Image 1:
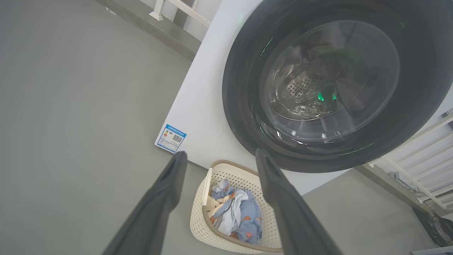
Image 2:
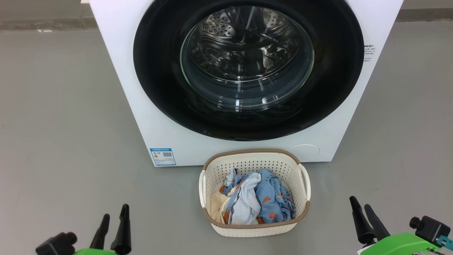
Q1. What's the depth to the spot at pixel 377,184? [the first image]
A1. About 1.484 metres

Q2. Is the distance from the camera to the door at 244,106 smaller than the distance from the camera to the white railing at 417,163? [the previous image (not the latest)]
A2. Yes

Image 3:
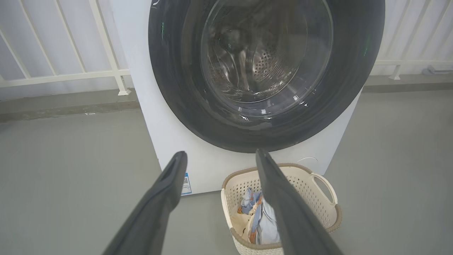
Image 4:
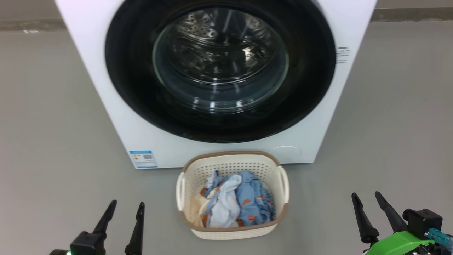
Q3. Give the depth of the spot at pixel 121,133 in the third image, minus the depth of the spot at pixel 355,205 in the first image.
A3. -0.144 metres

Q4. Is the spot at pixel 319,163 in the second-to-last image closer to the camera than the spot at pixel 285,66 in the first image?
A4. No

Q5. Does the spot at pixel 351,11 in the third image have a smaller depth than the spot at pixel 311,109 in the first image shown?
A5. Yes

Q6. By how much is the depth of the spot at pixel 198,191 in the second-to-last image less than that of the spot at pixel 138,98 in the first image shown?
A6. 0.108 metres

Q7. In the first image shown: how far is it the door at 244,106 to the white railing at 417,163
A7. About 1.875 metres

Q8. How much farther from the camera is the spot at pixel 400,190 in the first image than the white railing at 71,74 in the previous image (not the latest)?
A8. 0.443 metres

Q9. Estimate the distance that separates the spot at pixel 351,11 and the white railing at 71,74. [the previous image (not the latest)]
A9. About 1.416 metres

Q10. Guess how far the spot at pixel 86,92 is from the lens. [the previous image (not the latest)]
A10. About 1.204 metres

